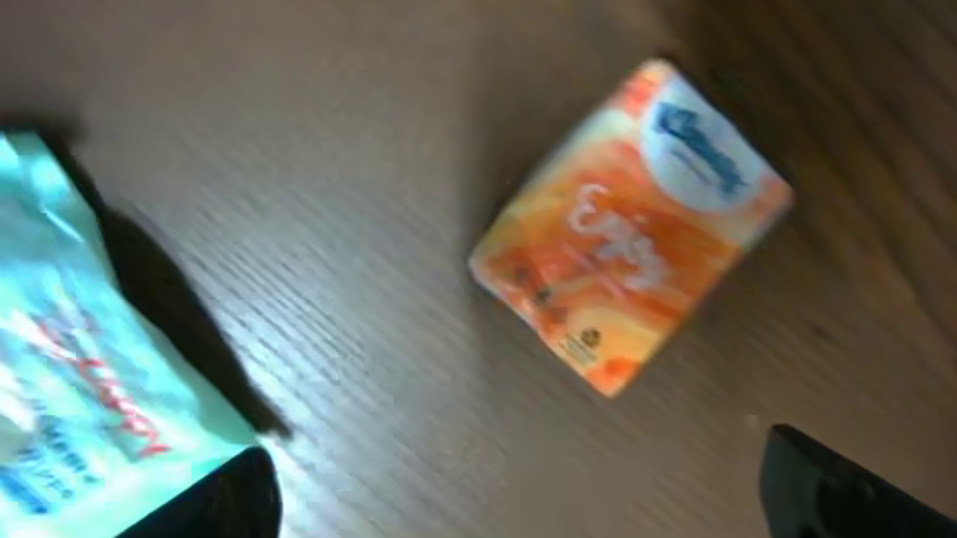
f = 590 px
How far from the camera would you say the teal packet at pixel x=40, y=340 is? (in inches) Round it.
6 in.

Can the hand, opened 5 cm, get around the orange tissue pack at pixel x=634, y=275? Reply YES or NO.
NO.

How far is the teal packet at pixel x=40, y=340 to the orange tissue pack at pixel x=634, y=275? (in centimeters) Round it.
15 cm.

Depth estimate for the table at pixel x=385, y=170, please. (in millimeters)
167 mm.

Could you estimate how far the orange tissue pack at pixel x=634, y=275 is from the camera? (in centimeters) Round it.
15 cm.

